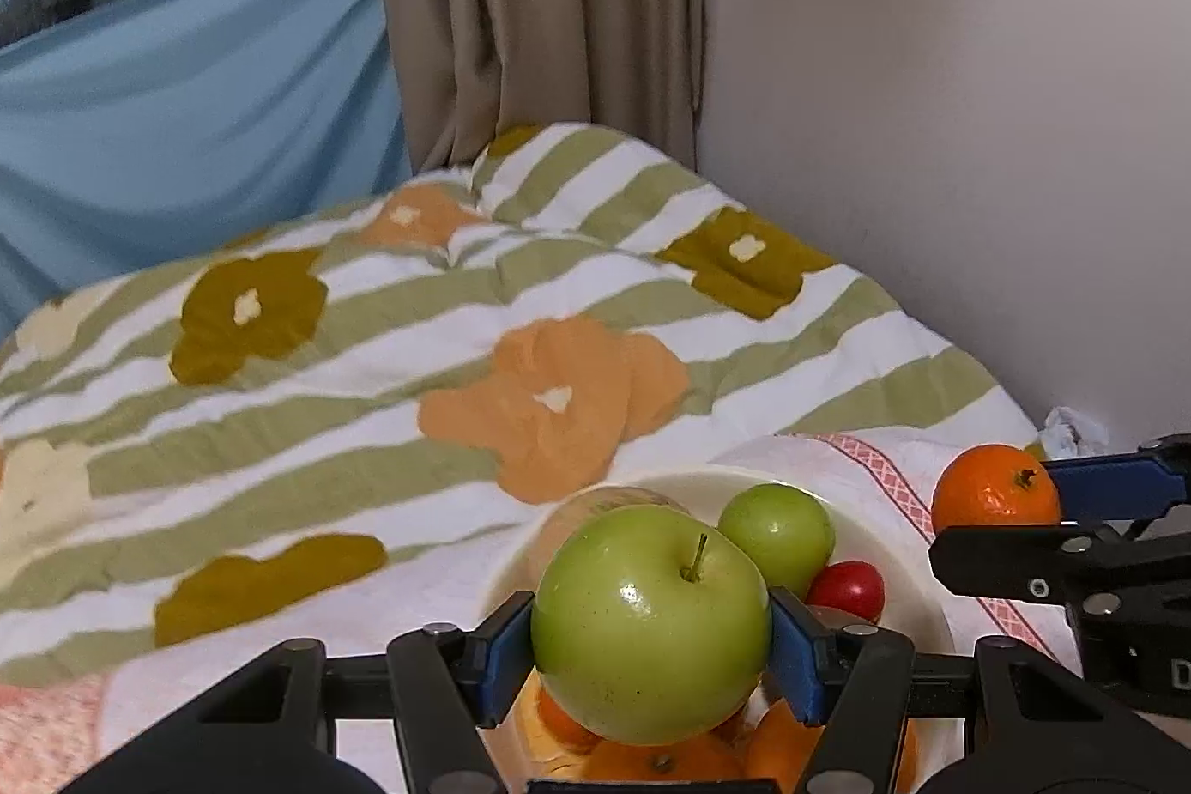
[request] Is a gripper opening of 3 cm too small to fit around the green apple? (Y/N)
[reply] Y.
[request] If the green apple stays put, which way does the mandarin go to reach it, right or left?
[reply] Left.
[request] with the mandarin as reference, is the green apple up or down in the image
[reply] Down.
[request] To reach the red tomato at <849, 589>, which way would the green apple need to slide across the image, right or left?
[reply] Right.
